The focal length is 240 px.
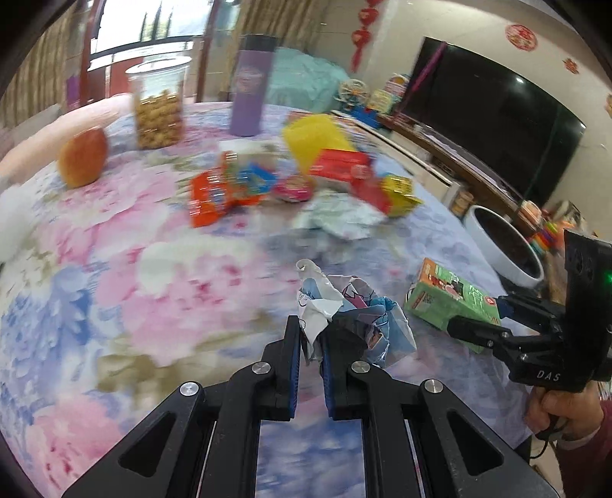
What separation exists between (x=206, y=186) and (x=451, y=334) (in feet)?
0.827

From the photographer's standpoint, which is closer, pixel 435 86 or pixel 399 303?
pixel 399 303

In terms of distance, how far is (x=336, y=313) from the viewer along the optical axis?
0.103m

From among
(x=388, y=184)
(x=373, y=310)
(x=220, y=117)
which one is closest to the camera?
(x=373, y=310)

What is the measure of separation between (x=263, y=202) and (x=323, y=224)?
0.091 m

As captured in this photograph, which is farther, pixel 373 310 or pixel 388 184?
pixel 388 184

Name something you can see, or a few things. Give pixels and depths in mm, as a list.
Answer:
- crumpled wrapper (356, 307): 114 mm

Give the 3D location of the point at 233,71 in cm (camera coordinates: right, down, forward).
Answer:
(-72.8, -184.6, 164.3)

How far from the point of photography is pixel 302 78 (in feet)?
4.802

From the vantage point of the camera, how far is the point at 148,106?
24.2 centimetres

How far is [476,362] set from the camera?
172mm

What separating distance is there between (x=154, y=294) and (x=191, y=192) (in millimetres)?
107

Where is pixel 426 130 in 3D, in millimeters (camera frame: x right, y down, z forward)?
(772, -875, 1250)

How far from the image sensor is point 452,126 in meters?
1.117

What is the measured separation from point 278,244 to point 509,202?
4.454 ft

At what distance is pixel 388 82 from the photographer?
1415 mm

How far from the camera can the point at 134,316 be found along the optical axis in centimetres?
13.7

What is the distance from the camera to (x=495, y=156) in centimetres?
96.9
